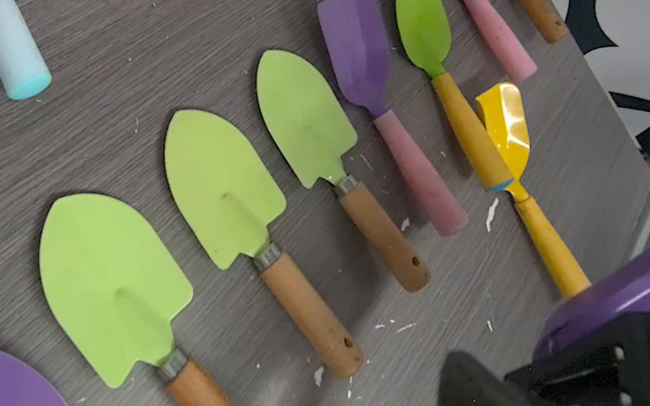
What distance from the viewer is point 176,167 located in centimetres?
32.7

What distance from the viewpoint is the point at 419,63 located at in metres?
0.500

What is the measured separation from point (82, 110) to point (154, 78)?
0.055 metres

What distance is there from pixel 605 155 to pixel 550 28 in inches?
6.10

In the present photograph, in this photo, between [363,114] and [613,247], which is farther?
[613,247]

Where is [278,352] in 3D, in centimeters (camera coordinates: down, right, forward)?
(9.0, -3.4, 37.2)

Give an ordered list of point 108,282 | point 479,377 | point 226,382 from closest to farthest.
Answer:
1. point 479,377
2. point 108,282
3. point 226,382

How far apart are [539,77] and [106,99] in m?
0.492

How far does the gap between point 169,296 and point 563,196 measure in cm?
45.0

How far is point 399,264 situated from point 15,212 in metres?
0.270

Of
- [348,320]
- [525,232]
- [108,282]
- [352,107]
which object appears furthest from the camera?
[525,232]

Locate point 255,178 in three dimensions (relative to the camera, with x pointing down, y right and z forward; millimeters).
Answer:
(-16, -49, 367)

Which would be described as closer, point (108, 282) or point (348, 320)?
point (108, 282)

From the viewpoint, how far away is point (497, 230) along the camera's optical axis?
1.783 ft

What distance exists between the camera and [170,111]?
1.090 ft

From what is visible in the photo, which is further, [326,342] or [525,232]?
[525,232]

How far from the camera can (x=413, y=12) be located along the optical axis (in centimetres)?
49.8

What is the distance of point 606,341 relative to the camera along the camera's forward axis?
0.325 m

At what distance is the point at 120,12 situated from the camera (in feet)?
1.022

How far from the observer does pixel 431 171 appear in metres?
0.459

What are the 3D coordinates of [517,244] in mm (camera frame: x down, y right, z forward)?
(29, 167, 560)

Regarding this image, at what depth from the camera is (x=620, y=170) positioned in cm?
70.6

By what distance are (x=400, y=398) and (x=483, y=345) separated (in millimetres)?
104
